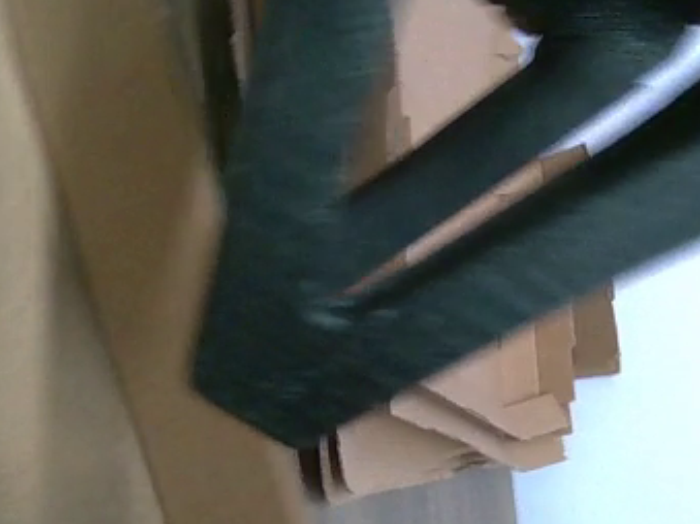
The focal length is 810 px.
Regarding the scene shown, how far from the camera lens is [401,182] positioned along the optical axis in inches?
4.61

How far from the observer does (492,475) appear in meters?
0.58

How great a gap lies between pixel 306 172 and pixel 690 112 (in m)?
0.04

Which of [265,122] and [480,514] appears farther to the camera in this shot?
[480,514]

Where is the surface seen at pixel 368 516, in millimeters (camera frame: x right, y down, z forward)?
(10, 128, 399)

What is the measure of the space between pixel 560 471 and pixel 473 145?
1.904 ft

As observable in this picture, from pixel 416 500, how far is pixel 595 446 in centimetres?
24.1

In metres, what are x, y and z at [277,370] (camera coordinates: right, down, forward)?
(-0.007, 0.011, 0.080)

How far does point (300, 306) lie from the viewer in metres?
0.08

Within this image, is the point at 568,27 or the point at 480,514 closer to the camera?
the point at 568,27

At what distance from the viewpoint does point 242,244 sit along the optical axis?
0.07 meters

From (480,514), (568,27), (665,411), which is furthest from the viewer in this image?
(665,411)

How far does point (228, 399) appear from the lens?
81 mm

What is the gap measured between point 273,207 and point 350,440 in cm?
30.4

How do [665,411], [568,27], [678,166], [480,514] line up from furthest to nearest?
[665,411], [480,514], [568,27], [678,166]

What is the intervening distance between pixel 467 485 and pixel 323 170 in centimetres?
49.4

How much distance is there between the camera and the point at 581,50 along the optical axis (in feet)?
0.35

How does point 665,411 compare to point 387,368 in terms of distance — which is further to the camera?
point 665,411

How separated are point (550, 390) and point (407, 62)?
250 millimetres

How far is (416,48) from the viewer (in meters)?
0.51

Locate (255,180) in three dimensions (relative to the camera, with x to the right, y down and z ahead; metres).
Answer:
(-0.008, -0.007, 0.072)

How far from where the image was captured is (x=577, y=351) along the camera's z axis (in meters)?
0.64

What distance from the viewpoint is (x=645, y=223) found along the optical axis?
0.234 feet
